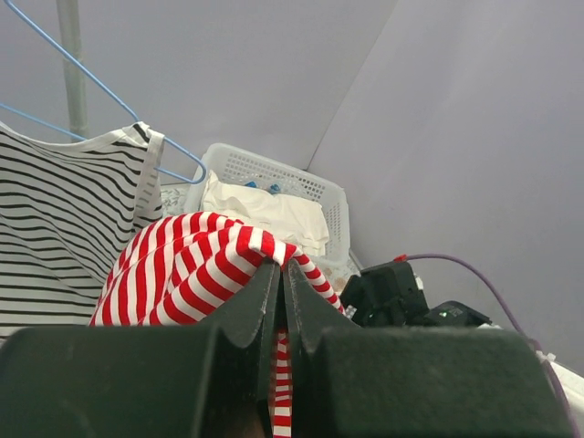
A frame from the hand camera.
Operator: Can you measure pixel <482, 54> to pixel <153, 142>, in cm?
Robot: The distance is about 60.2 centimetres.
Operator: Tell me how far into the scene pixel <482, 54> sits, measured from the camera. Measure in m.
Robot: It's roughly 0.634 metres from the lens.
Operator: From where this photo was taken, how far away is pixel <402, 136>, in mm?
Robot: Roughly 792 millimetres.
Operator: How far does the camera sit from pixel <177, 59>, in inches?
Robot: Maybe 25.6 inches.
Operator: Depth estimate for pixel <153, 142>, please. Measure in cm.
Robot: Somewhere near 35.3 centimetres.
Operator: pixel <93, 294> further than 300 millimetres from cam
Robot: yes
